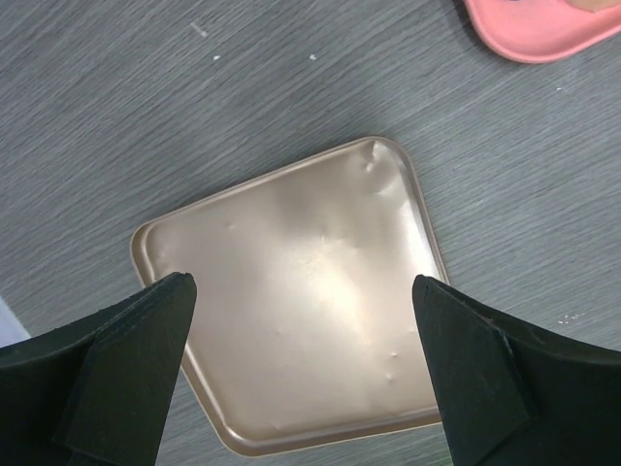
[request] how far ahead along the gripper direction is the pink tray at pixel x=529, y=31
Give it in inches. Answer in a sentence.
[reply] The approach depth from the fingertips to the pink tray is about 4.4 inches.
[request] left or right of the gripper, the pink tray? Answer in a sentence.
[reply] The side of the gripper that the pink tray is on is the right.
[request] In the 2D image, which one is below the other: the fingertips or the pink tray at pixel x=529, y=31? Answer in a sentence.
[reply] In the 2D image, the fingertips are below the pink tray at pixel x=529, y=31.
